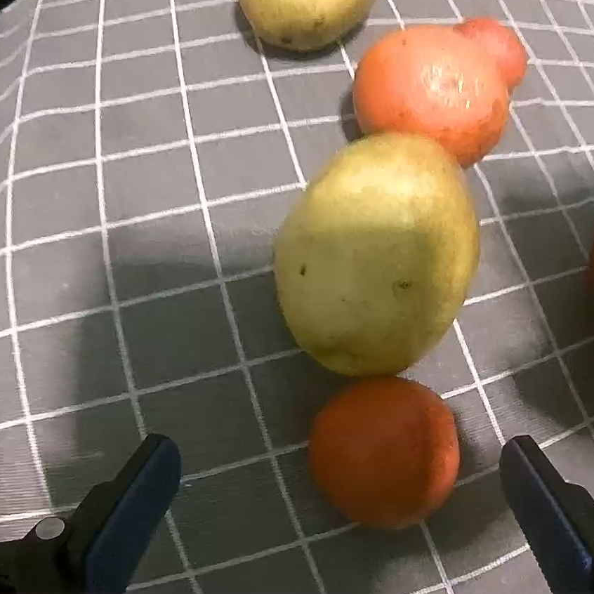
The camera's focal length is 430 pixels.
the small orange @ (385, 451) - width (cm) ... 4
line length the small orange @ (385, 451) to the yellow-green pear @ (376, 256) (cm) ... 5
